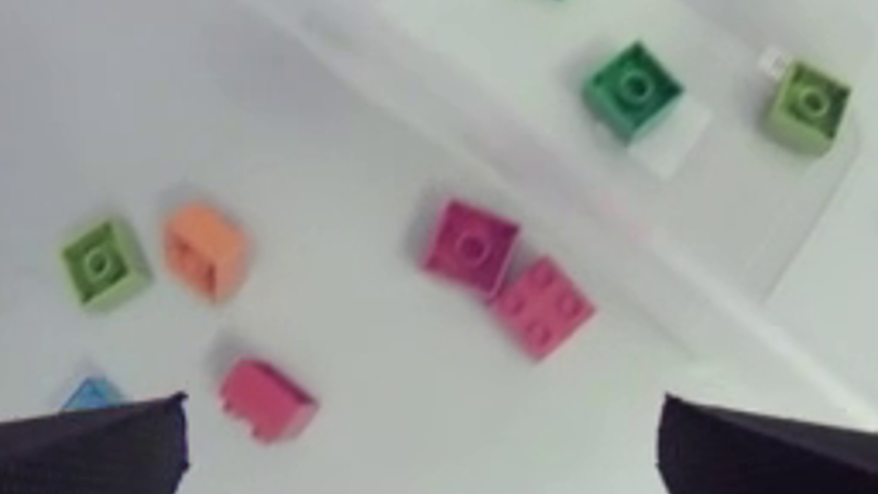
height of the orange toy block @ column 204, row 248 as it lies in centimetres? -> 3.5 cm.
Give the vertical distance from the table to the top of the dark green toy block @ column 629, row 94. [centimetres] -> 2.0 cm.
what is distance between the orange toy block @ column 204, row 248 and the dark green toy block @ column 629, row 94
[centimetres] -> 19.3 cm.
